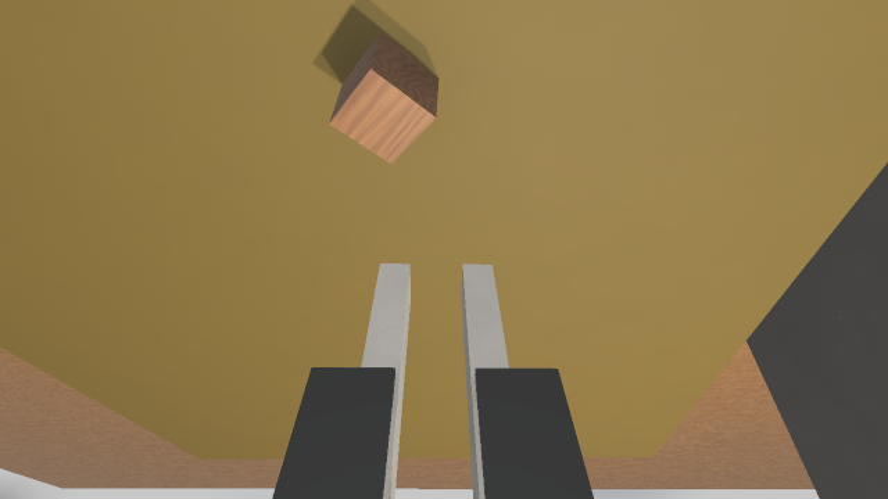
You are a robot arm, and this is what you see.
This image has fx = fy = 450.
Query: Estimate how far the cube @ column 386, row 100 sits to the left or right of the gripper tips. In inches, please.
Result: left: 0.9 in
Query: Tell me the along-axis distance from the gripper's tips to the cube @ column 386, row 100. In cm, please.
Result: about 9.2 cm
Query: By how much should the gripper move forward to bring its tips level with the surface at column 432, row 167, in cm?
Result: about 14.4 cm
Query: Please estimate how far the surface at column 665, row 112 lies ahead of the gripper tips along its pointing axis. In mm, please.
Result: about 129 mm
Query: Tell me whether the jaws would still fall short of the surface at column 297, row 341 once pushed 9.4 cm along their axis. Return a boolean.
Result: true
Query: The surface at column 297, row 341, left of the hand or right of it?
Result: left
